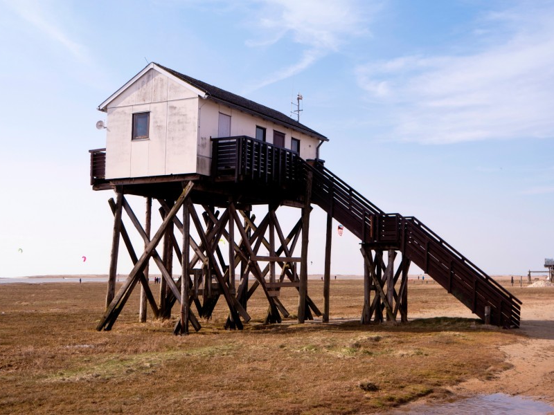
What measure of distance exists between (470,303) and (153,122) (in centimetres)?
1295

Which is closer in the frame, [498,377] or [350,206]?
[498,377]

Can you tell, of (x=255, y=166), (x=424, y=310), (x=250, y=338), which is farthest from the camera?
(x=424, y=310)

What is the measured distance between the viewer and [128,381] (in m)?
12.7

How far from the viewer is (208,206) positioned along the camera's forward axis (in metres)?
27.4

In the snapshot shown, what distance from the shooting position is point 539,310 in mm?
32828

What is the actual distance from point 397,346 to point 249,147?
9.35m

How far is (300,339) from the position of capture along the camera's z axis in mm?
19354

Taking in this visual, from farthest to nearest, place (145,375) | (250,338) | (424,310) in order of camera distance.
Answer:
(424,310) → (250,338) → (145,375)

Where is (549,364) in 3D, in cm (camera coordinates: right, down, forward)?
(654, 376, 1569)

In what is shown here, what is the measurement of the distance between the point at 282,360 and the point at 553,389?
5984mm

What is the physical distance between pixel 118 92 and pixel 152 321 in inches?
355

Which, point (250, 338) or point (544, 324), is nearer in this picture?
point (250, 338)

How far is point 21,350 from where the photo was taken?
17.2m

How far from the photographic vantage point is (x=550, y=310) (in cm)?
3284

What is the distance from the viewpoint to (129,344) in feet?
61.0

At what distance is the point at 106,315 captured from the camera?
907 inches

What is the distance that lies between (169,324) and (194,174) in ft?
19.4

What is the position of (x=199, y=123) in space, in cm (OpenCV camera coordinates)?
(-272, -294, 2270)

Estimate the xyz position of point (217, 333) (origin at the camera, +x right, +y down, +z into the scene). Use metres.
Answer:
(-2.01, 4.29, 22.05)

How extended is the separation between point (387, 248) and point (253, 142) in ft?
20.7

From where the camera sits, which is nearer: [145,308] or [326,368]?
[326,368]

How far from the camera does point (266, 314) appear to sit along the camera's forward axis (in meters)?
30.2
